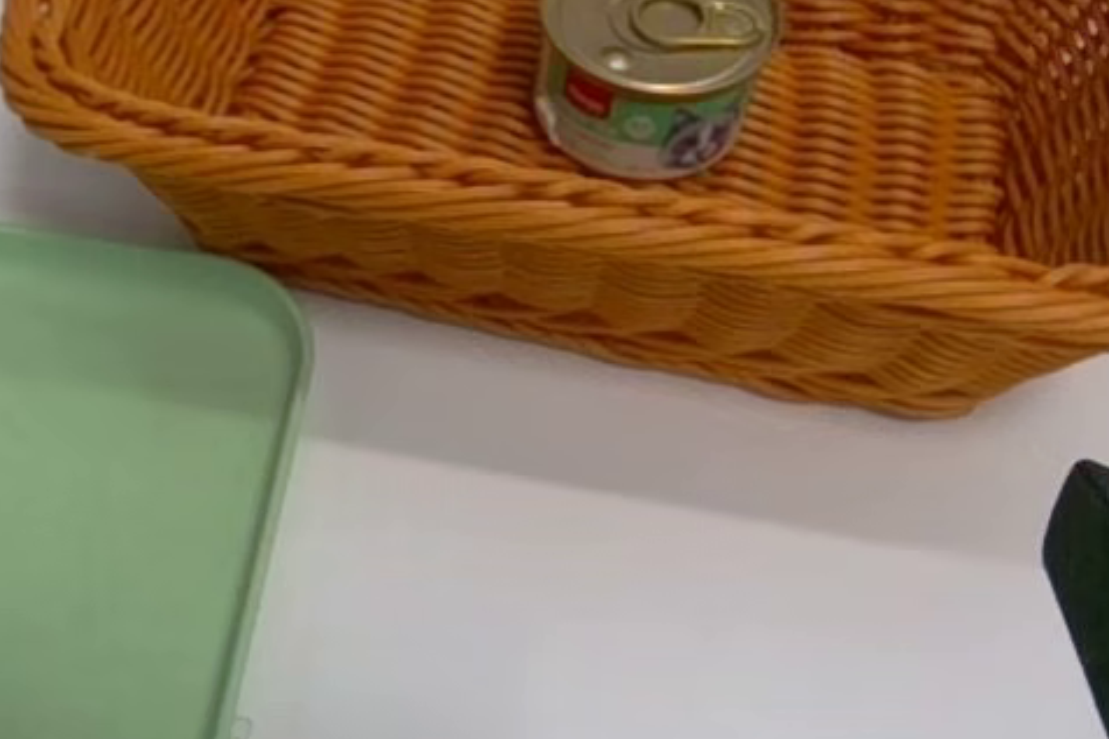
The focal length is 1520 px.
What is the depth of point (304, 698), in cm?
36.5
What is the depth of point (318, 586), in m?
0.380
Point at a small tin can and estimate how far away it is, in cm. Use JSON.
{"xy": [660, 5], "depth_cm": 42.0}
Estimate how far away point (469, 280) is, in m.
0.392
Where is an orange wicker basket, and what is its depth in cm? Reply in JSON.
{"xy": [991, 210], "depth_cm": 42.8}
